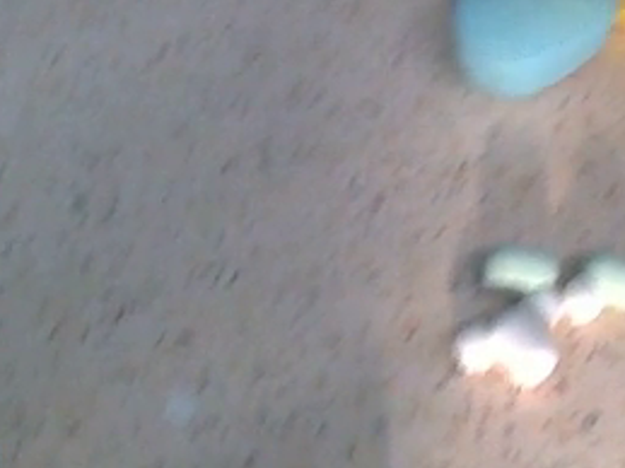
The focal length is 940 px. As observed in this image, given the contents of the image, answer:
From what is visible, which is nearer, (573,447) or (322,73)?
(573,447)

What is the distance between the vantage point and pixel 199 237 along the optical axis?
0.909 ft

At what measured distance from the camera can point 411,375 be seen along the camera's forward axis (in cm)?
25.4

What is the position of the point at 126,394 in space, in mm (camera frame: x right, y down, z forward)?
(-46, 41, 251)

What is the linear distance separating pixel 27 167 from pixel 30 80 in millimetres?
34

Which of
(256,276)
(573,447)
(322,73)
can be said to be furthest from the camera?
(322,73)

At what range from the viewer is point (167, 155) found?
0.293m

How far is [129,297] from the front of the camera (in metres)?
0.267

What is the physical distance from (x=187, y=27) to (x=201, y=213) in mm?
76

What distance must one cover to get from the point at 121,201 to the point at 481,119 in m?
0.115

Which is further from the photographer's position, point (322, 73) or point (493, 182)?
point (322, 73)

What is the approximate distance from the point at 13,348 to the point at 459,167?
0.137 meters

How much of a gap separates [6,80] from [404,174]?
0.127 meters

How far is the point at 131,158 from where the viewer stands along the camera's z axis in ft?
0.959

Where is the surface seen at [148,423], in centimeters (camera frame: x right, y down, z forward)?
(-4.0, 4.8, 24.7)

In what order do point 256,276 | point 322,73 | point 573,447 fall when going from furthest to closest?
point 322,73
point 256,276
point 573,447

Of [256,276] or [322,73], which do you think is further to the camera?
[322,73]

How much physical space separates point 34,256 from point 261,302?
64mm

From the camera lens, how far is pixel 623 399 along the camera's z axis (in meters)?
0.250

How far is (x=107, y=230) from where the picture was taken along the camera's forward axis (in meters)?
0.278

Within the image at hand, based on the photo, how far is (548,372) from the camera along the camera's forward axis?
0.813 ft

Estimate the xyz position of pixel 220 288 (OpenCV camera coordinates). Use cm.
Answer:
(-2.4, 1.5, 26.8)

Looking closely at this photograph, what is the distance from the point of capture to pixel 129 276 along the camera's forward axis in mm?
270
